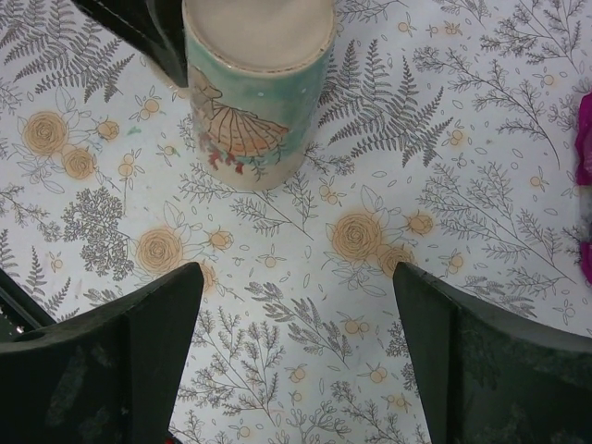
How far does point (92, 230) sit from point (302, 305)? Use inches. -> Around 7.7 inches, point to point.
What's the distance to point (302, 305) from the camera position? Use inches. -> Looks like 12.3 inches.
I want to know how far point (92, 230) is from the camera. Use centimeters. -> Roughly 31.7 centimeters from the viewpoint.
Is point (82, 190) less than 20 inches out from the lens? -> Yep
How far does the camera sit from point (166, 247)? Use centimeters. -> Approximately 31.6 centimeters.
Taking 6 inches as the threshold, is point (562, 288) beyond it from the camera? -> Yep
